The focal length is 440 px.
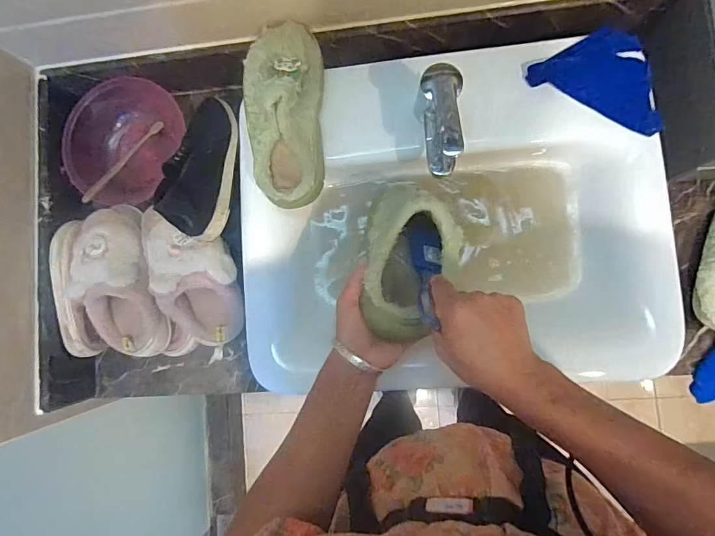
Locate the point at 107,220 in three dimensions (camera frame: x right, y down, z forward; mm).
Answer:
(-349, -67, 604)

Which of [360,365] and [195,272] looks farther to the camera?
[195,272]

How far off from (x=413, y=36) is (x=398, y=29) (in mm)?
23

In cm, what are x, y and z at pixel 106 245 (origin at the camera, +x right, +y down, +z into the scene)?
(-34.0, -3.1, 58.6)

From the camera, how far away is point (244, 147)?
1.970 ft

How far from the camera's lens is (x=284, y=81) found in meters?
0.529

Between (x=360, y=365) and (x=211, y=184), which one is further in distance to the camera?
(x=211, y=184)

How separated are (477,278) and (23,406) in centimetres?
63.0

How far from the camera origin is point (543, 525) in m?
0.331

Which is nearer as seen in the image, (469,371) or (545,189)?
(469,371)

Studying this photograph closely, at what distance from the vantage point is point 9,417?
1.812 feet

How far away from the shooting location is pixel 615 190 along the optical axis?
55.5cm

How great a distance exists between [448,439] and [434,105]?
0.364 meters

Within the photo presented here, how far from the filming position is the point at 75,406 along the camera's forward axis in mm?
649

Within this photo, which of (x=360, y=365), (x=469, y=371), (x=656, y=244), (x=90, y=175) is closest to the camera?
(x=469, y=371)

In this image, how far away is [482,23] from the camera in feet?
1.889

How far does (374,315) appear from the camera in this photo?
17.92 inches

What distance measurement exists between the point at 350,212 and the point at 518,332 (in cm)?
33.4

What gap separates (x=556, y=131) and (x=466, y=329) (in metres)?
0.345

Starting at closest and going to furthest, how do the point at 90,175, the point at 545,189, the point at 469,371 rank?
the point at 469,371 < the point at 545,189 < the point at 90,175

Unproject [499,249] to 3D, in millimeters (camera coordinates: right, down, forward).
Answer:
(199, -27, 616)

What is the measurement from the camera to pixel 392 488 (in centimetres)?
40.0

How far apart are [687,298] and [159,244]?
0.711 m
